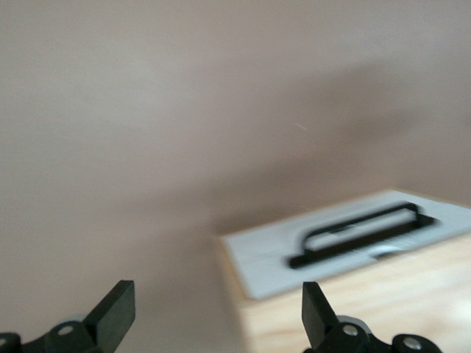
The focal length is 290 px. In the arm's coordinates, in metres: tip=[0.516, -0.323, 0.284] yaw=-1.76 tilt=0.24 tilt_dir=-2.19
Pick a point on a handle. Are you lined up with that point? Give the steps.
Handle: pixel (362, 218)
Spot straight below the gripper: (189, 185)
Gap right in the image ~ 0.236 m
Gap up in the image ~ -0.043 m
Image right, in the arm's axes = (cos(yaw), sin(yaw)) = (cos(-1.76), sin(-1.76)) = (-0.188, -0.982)
Image up, in the arm's axes = (-sin(yaw), cos(yaw)) = (0.982, -0.188)
Move = gap right * image right + gap up * image up = 0.236 * (-0.188, -0.982) + (-0.043) * (0.982, -0.188) = (-0.087, -0.224) m
New position = tip + move = (0.516, -0.323) + (-0.087, -0.224) = (0.429, -0.547) m
Distance to move = sqrt((-0.087)**2 + (-0.224)**2) = 0.240 m
Lined up (within 0.02 m)? 0.240 >= 0.02, so no
